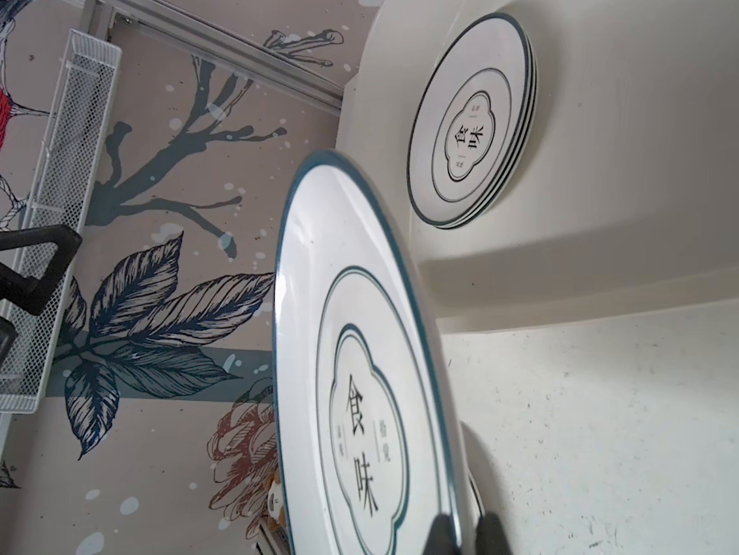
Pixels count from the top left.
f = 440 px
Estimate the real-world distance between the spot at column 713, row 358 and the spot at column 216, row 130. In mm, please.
798 millimeters
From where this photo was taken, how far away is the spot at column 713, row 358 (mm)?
192 millimeters
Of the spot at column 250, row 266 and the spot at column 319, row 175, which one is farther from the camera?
The spot at column 250, row 266
